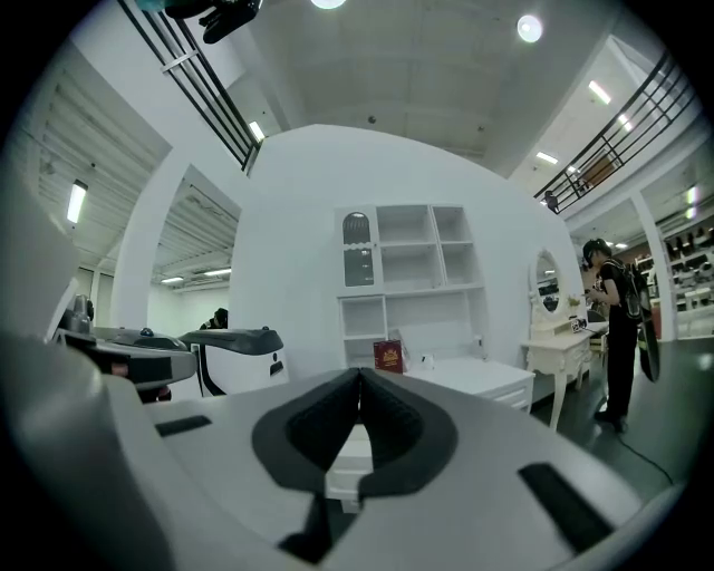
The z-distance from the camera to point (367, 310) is 1.27 meters.
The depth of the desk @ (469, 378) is 0.74 meters.
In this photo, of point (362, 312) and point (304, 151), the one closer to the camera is point (362, 312).
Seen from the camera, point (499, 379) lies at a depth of 0.63 meters.
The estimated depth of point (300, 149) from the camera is 1.71 meters.
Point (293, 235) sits 1.45 meters from the camera.
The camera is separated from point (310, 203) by 1.51 meters.
